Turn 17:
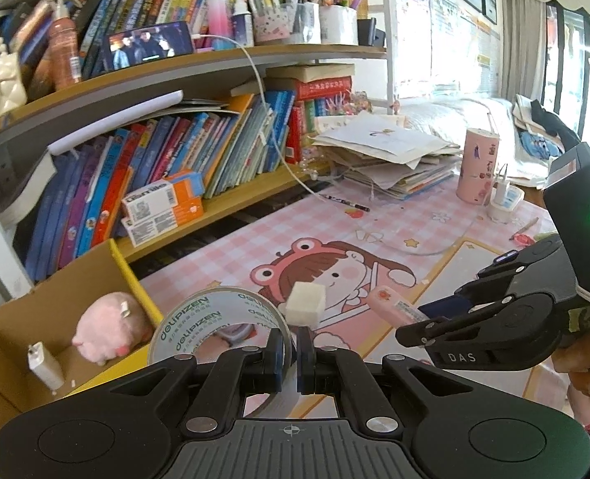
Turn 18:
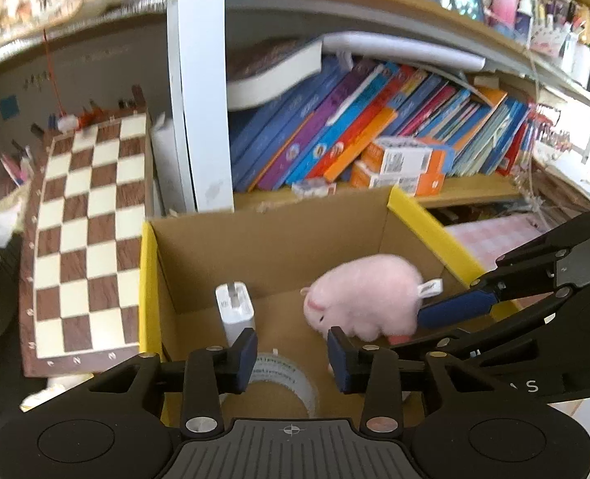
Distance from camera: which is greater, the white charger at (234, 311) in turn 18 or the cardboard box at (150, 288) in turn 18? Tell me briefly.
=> The white charger is the more distant one.
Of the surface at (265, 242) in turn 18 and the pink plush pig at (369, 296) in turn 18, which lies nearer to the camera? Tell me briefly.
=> The pink plush pig at (369, 296) in turn 18 is the nearer one.
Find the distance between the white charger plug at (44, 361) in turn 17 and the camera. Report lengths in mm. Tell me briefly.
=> Estimated at 267 millimeters.
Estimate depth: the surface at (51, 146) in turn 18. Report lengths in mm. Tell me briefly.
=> Its depth is about 270 millimeters.
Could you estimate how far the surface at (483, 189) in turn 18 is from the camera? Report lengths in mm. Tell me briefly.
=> 518 millimeters from the camera.
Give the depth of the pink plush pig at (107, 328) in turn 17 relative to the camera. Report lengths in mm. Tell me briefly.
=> It's roughly 285 millimeters from the lens.
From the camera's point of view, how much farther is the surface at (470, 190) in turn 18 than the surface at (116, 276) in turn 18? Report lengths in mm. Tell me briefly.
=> 274 millimeters more distance.
